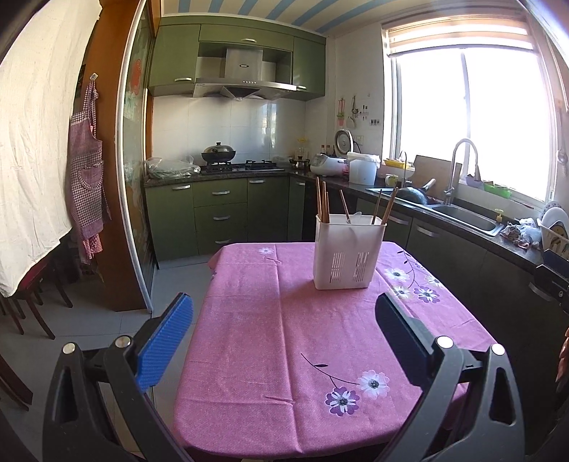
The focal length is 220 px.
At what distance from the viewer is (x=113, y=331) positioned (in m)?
1.011

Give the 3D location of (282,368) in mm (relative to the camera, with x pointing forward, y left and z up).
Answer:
(286, 3, -205)

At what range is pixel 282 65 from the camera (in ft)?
6.306

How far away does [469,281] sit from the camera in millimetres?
657

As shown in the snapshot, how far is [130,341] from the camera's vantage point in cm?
6.3

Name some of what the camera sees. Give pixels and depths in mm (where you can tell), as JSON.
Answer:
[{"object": "wok", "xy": [218, 155], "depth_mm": 1843}, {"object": "hanging apron", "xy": [87, 171]}, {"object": "white slotted utensil holder", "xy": [349, 252], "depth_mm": 445}, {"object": "pink flowered tablecloth", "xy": [286, 340], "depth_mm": 341}]

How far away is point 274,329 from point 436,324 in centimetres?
33.2

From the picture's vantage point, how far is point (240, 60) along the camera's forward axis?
5.380 feet

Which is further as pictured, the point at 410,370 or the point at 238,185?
the point at 238,185

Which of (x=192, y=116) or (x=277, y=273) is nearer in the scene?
(x=277, y=273)

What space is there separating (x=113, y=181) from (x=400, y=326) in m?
1.348

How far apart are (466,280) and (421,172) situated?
0.921 m

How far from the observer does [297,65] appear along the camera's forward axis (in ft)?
5.903

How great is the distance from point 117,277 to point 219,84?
5.618ft

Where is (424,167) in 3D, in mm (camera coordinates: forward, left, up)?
(1312, -995, 456)

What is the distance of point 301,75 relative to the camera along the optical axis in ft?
6.098

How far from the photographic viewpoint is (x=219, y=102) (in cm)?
199.5
